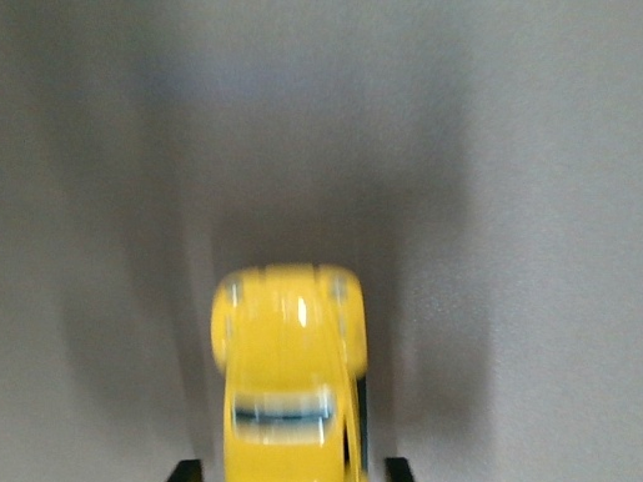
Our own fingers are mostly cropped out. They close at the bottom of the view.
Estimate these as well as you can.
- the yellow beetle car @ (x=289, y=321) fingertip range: 0.063 m
